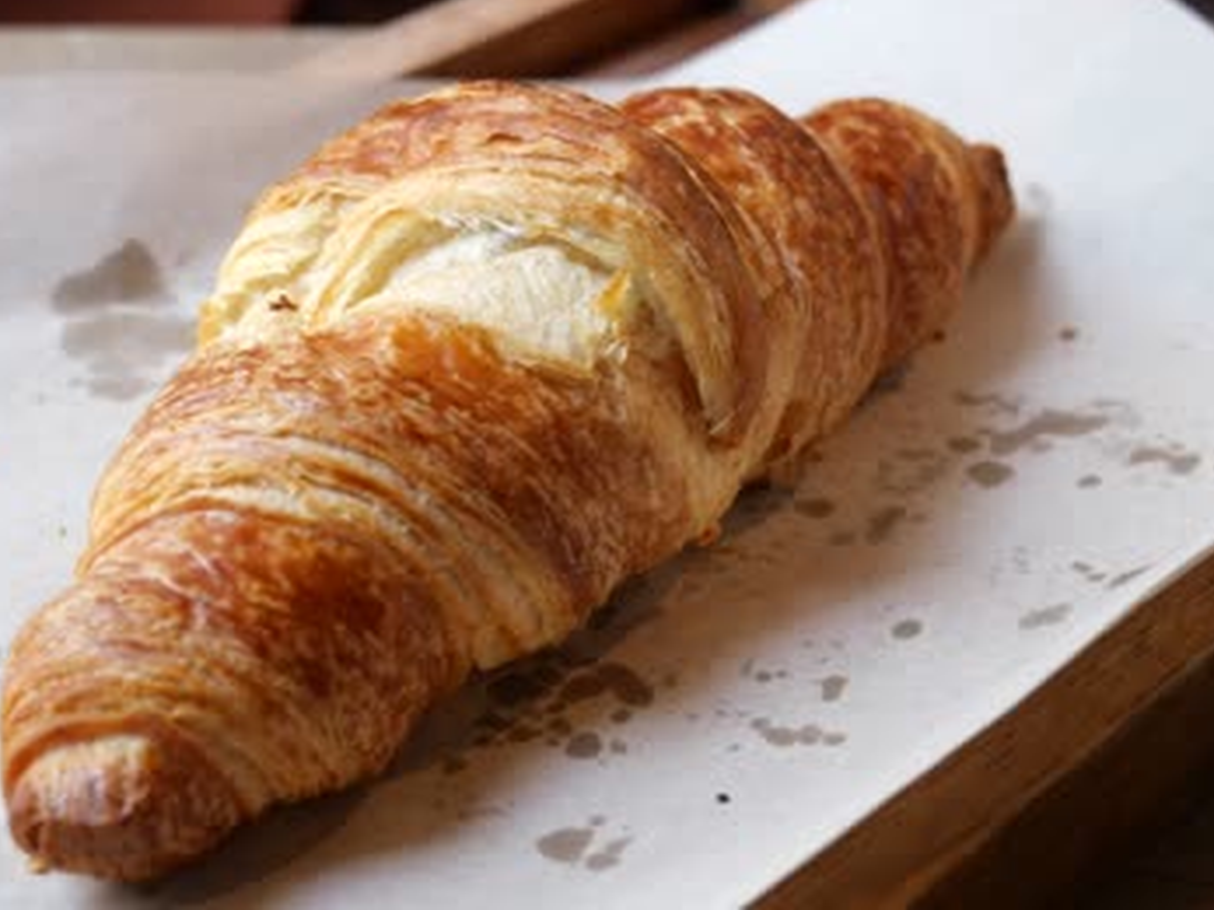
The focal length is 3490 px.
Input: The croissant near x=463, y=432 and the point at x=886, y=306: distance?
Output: 0.090 metres.
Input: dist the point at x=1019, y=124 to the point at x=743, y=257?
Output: 0.130 metres.
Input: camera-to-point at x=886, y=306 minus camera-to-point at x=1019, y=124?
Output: -0.075 metres.
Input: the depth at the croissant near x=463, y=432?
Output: 0.424 metres.
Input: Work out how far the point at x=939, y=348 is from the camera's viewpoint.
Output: 0.520 metres.
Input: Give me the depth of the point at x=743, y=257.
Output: 0.451 metres.
